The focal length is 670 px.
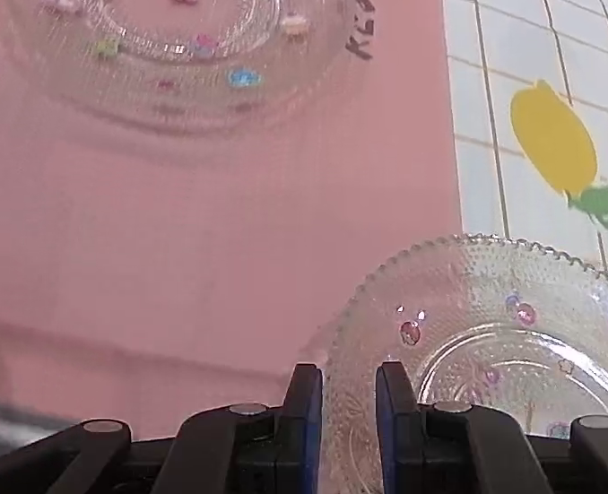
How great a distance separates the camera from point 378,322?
18.1 centimetres

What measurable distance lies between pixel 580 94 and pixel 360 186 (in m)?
0.149

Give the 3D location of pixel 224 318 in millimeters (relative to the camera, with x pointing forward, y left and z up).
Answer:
(202, 24, -22)

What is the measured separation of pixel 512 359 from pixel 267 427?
0.107 m

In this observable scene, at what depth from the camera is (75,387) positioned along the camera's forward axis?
179mm

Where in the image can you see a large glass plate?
(174, 6)

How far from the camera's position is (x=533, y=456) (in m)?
0.086

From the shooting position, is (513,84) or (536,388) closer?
(536,388)

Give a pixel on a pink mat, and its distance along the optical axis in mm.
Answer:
[139,195], 214 mm

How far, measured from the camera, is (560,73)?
31.7 cm

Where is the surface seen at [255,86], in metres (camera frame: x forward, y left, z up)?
(0.250, 0.019, 0.061)

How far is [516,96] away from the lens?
0.296 metres

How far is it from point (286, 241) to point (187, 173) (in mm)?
41

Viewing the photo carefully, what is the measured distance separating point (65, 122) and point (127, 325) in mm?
77

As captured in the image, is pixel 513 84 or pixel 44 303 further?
pixel 513 84

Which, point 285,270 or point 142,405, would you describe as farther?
point 285,270

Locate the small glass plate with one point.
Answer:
[534,341]

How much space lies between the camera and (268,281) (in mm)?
213

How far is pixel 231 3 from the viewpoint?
26.9cm

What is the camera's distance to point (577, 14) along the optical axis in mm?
351
